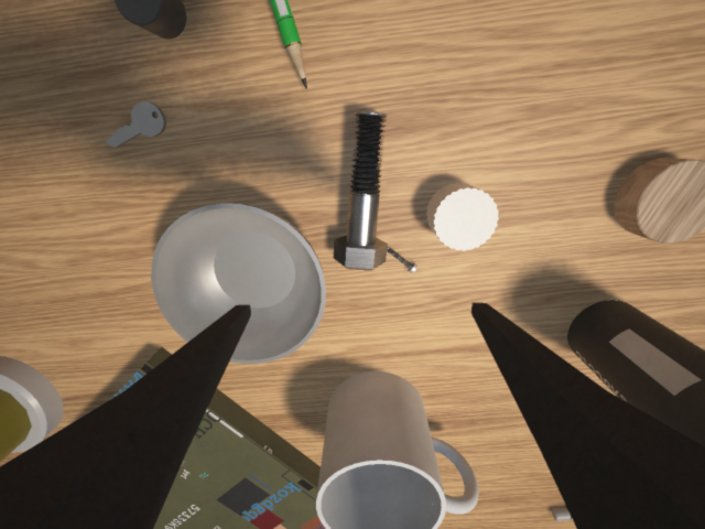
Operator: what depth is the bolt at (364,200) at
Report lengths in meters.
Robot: Estimated at 0.21 m.
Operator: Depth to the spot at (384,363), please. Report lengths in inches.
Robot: About 11 in.
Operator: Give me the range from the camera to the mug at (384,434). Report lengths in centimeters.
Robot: The depth is 22 cm.
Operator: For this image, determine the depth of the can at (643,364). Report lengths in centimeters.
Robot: It's 19 cm away.
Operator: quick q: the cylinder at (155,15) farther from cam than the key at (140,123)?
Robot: no
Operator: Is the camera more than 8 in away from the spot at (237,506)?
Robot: yes
